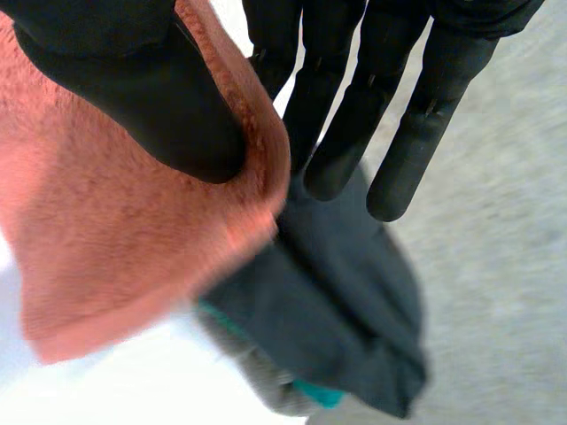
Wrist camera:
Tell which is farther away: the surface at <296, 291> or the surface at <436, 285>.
the surface at <436, 285>

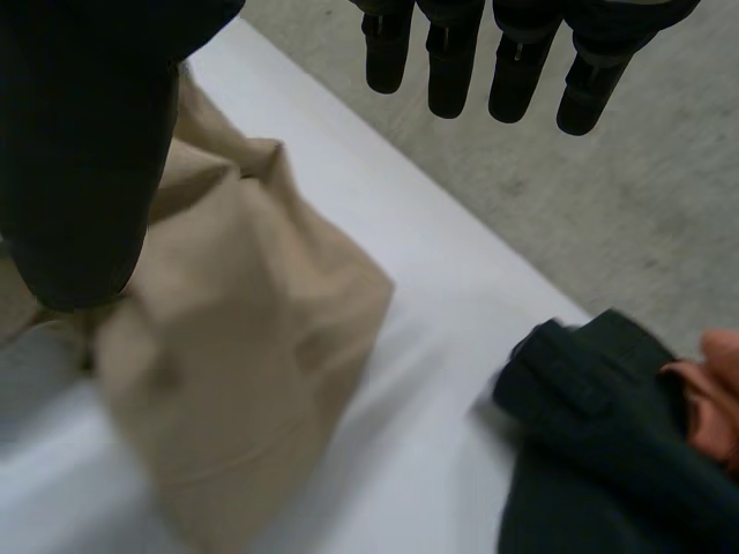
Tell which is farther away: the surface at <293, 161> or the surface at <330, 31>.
the surface at <330, 31>

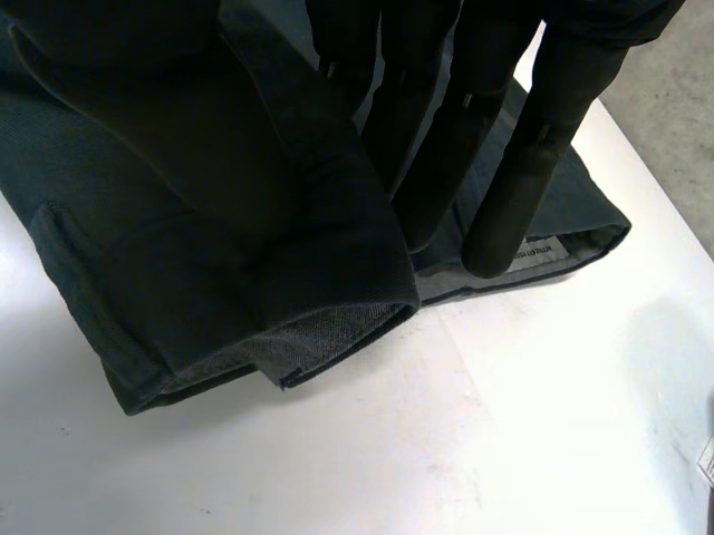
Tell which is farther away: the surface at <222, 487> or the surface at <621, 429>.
the surface at <621, 429>

